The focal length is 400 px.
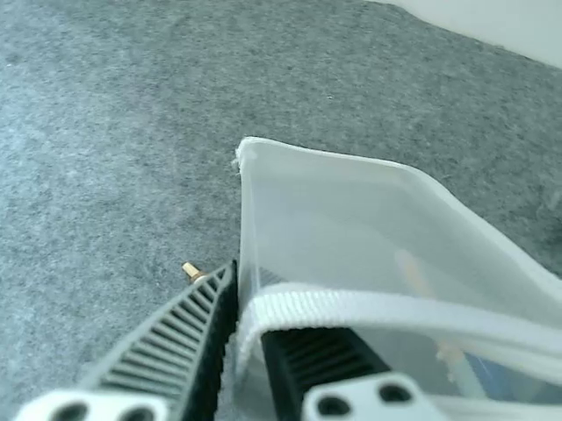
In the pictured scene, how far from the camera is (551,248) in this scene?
0.853ft

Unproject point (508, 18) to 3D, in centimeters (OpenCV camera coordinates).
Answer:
(19.5, -16.7, 33.8)

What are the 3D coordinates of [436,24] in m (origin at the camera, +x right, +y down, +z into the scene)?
(0.137, -0.166, 0.348)

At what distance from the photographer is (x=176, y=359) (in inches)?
3.35

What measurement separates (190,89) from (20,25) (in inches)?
6.18

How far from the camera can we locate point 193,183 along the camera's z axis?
0.262 metres

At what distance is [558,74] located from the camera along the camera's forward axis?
12.45 inches

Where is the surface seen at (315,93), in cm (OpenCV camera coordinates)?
(2.6, -9.1, 29.8)

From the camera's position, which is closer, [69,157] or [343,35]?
[69,157]

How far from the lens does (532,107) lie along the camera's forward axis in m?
0.301

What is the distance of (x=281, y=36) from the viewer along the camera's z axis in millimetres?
321

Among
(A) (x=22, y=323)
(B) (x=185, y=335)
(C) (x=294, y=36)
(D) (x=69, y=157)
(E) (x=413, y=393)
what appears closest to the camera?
(E) (x=413, y=393)

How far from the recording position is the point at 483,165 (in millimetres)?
280

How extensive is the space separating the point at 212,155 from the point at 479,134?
194 mm

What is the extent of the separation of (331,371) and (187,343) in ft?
0.108

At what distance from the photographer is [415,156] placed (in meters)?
0.283

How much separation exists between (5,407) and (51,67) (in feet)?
0.767

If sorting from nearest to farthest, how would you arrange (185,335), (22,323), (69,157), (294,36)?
(185,335) → (22,323) → (69,157) → (294,36)

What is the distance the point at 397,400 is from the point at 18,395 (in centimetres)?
21.9

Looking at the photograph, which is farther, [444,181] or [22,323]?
[444,181]

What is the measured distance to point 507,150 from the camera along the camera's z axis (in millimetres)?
286

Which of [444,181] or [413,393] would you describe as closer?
[413,393]
